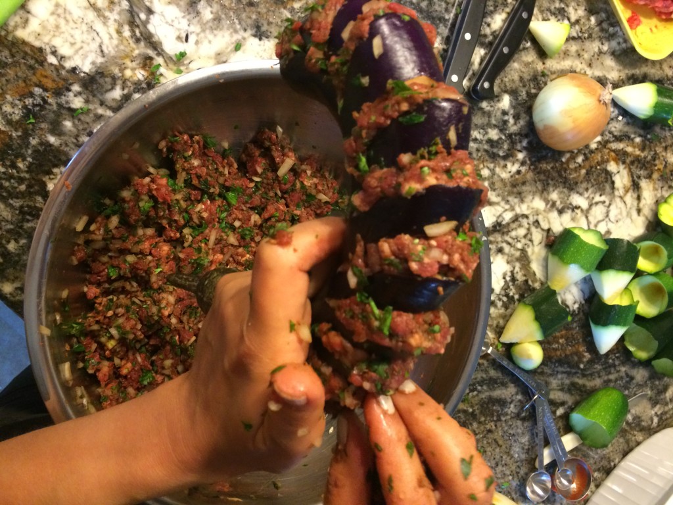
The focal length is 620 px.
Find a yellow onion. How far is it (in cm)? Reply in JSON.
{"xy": [571, 112], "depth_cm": 57.8}
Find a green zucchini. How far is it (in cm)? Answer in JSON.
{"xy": [535, 317], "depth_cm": 59.0}
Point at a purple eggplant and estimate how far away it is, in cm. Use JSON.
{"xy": [415, 213], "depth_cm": 30.0}
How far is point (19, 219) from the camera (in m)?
0.519
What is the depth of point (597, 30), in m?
0.640
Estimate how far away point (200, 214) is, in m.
0.490
